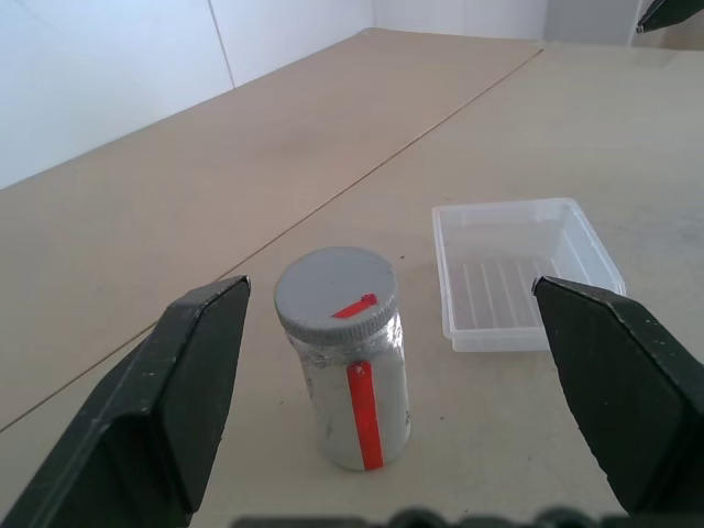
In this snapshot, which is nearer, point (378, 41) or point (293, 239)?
point (293, 239)

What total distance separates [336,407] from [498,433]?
0.097 m

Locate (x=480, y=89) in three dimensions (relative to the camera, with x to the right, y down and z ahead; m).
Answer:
(0.172, -0.236, 0.584)

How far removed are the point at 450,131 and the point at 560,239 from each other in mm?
239

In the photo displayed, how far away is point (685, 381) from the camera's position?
0.062 m

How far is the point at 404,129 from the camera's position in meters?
0.519

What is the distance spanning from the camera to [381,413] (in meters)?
0.191

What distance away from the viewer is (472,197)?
39.3 centimetres

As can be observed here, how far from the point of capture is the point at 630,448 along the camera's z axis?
70 mm

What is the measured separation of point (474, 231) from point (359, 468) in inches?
7.37

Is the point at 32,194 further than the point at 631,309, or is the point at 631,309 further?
the point at 32,194

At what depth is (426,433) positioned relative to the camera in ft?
0.754

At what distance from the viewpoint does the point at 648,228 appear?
1.090ft

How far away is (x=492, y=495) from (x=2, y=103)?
2.101 feet

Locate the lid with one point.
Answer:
[336,290]

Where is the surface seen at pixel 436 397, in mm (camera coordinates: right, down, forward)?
(47, 75, 244)

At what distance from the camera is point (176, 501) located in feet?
0.223
